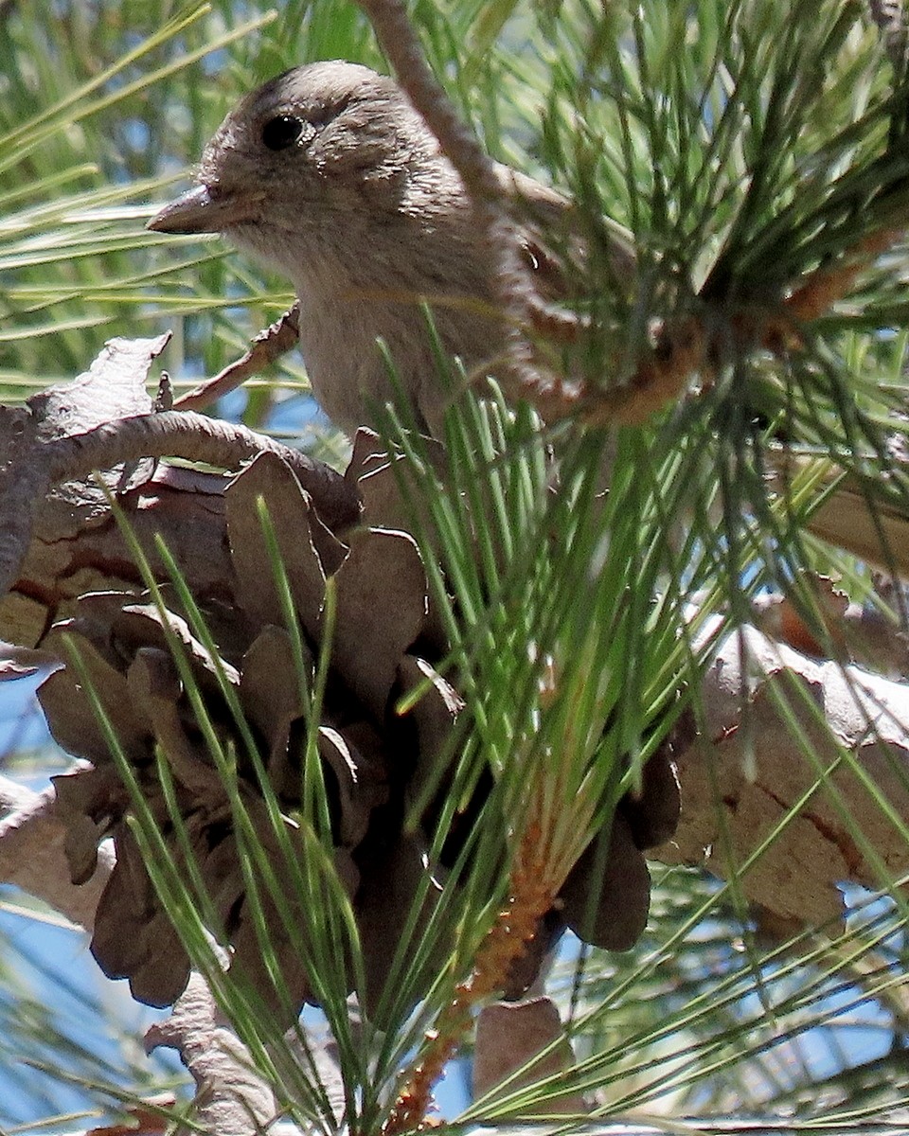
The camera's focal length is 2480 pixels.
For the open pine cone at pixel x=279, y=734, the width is 72 mm.
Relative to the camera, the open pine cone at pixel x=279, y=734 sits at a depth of 270 mm.
